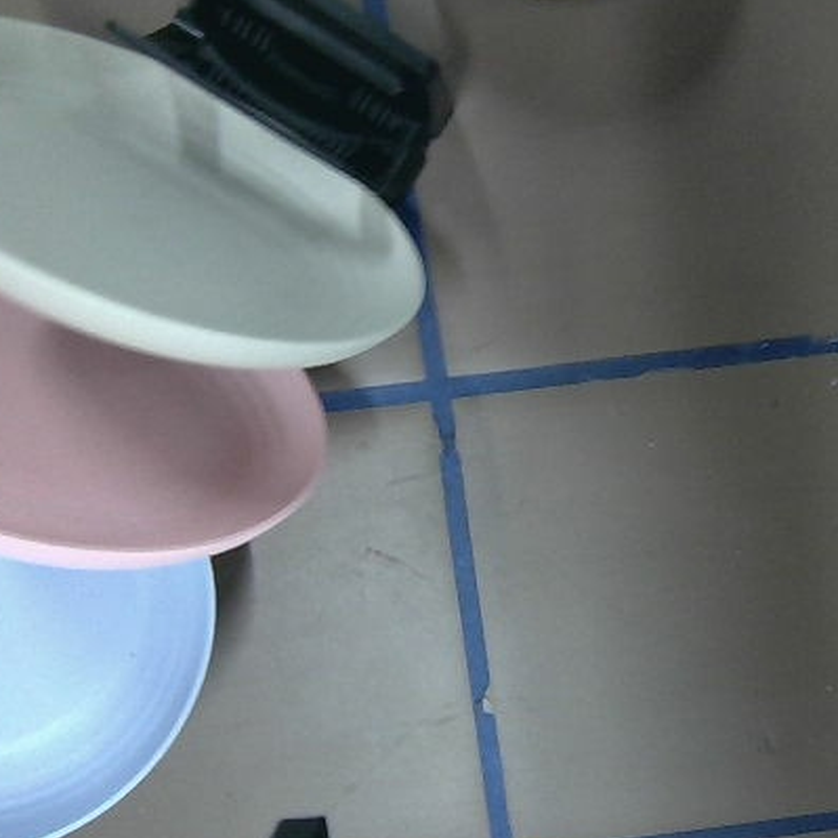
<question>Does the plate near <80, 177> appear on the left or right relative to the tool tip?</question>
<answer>left</answer>
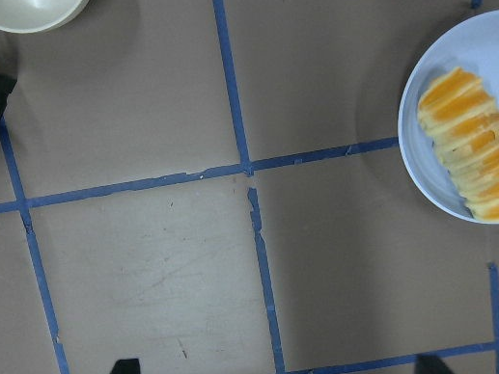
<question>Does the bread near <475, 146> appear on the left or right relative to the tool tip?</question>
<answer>right</answer>
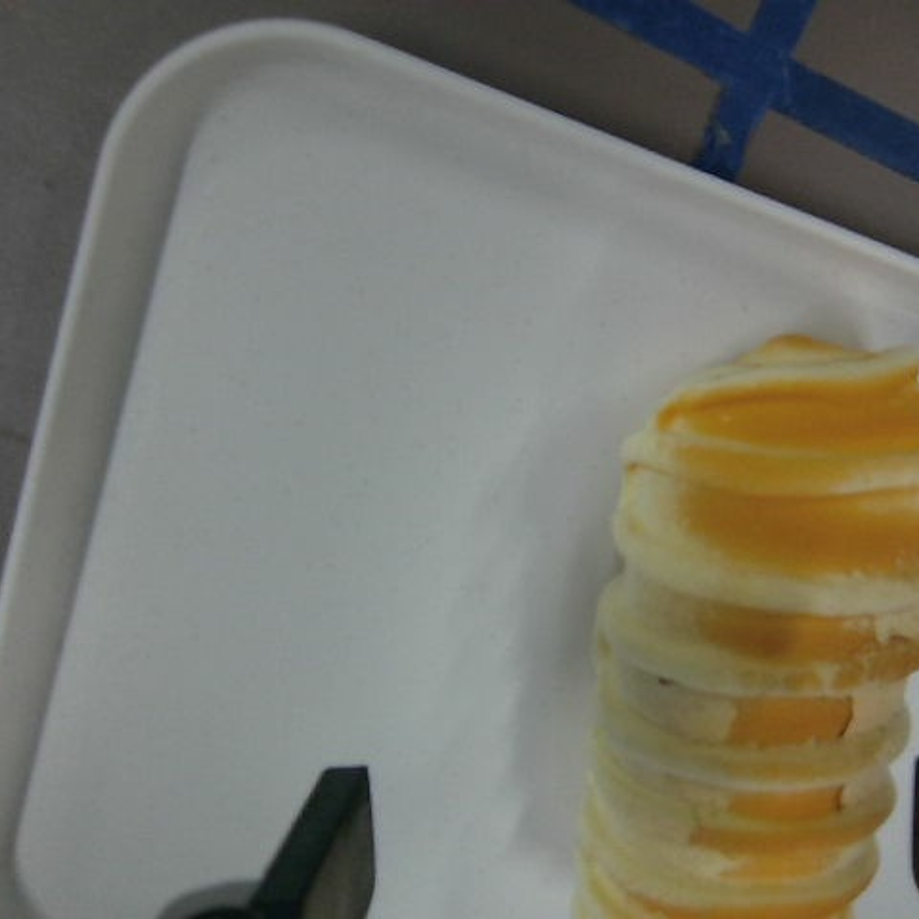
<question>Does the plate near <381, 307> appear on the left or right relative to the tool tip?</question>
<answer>left</answer>
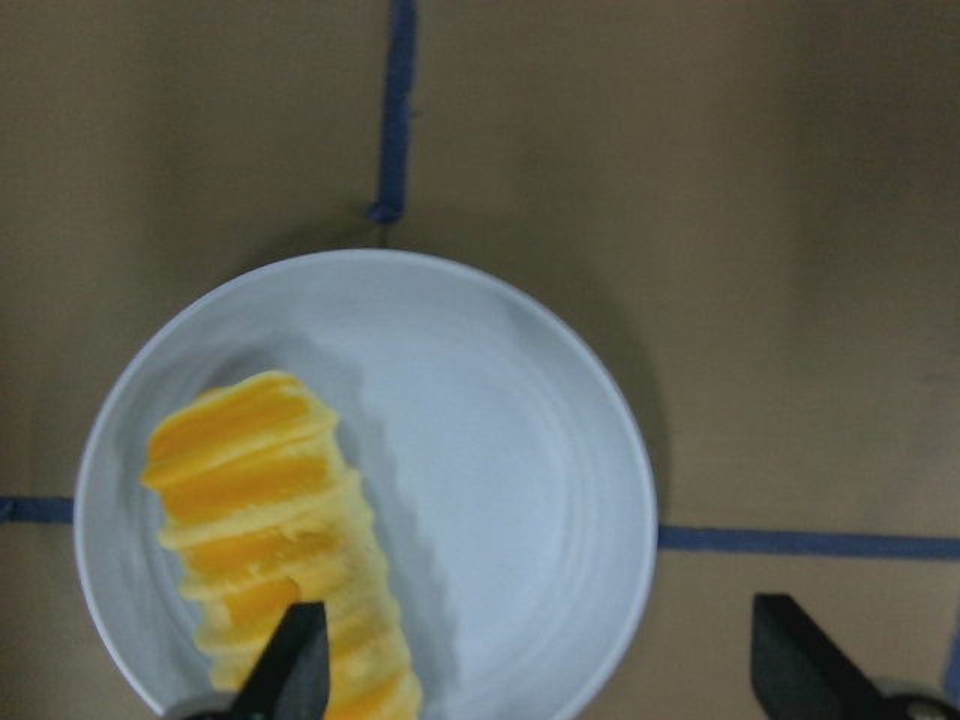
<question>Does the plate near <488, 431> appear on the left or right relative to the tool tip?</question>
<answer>left</answer>
